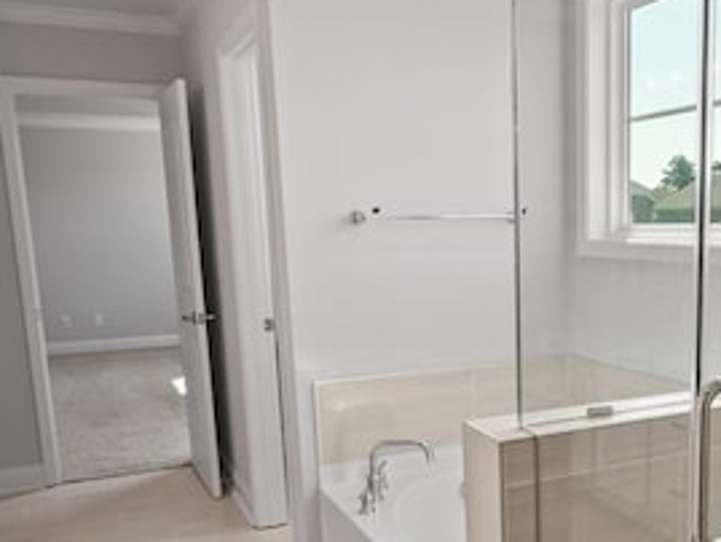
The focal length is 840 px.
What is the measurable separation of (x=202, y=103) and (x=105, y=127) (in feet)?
18.0

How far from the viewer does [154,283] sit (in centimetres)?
963

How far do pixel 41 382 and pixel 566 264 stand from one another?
3248 millimetres

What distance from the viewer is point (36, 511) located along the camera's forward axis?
4.30m

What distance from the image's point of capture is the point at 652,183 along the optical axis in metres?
2.05

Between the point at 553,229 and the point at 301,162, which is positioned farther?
the point at 301,162

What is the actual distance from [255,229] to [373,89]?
38.7 inches

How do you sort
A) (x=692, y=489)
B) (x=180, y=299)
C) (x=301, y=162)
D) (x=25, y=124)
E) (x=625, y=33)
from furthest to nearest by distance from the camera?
(x=25, y=124) > (x=180, y=299) > (x=301, y=162) > (x=625, y=33) > (x=692, y=489)

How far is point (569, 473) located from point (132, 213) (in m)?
8.55

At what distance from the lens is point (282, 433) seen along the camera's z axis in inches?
138

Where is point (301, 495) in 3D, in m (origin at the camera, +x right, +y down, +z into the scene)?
(-0.20, 0.80, 3.01)

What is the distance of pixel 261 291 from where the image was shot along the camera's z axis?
12.1 ft

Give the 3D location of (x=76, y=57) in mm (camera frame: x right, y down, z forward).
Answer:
(-1311, -997, 4658)

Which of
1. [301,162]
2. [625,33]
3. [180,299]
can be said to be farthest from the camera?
[180,299]

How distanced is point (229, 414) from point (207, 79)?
158cm

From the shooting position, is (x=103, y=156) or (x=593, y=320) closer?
(x=593, y=320)

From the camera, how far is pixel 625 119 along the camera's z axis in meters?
2.14

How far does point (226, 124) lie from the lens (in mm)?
3709

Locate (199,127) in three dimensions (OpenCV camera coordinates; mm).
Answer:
(-716, -657, 4393)

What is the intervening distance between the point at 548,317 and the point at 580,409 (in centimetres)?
61

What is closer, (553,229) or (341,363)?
(553,229)

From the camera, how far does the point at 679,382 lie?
1.61 metres

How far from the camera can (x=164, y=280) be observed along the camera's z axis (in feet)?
31.7
